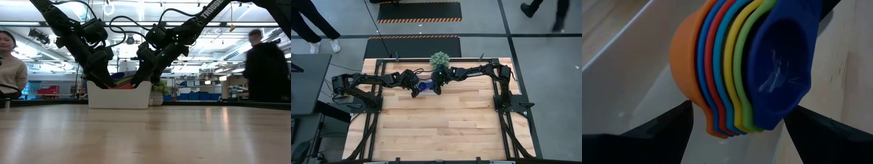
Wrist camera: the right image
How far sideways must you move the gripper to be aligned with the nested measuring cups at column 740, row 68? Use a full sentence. The lateral shift required before the jaws line up with the nested measuring cups at column 740, row 68 is 0.4 cm to the left.
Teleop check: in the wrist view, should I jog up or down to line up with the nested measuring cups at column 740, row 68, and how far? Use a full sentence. Measured in the wrist cam image, the nested measuring cups at column 740, row 68's vertical distance from the end effector's aim line is 3.9 cm up.
